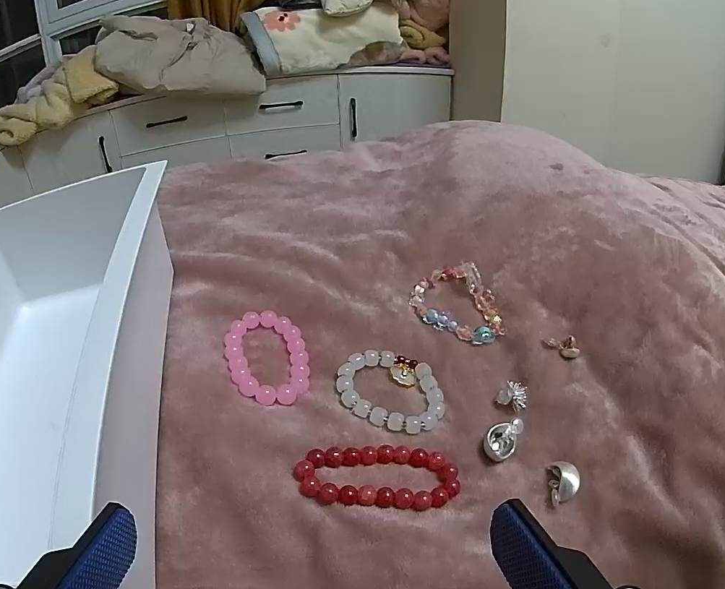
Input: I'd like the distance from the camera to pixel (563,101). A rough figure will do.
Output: 43 inches.
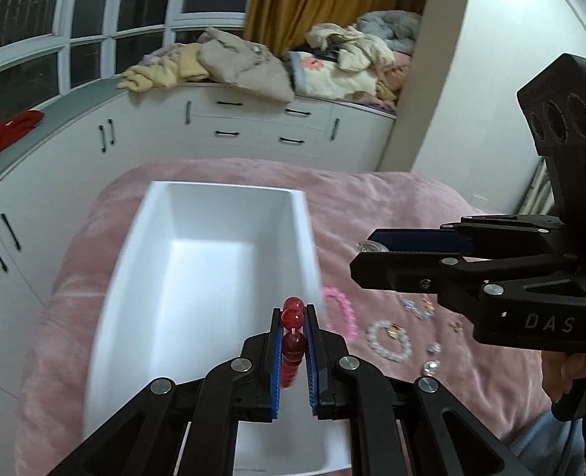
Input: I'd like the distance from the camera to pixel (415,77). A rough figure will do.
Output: 41 inches.
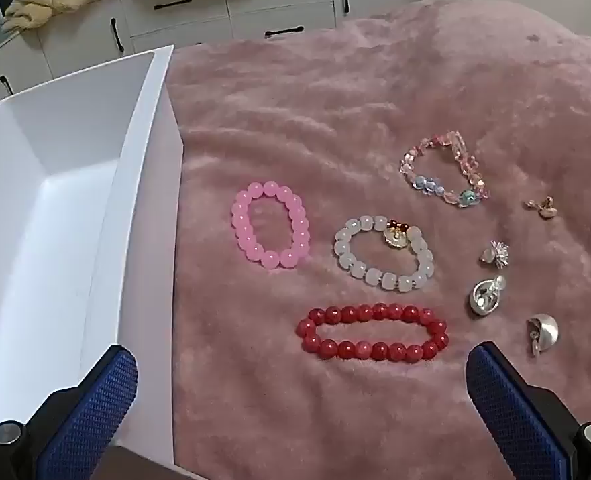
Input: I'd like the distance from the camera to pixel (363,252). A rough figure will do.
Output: 11 inches.
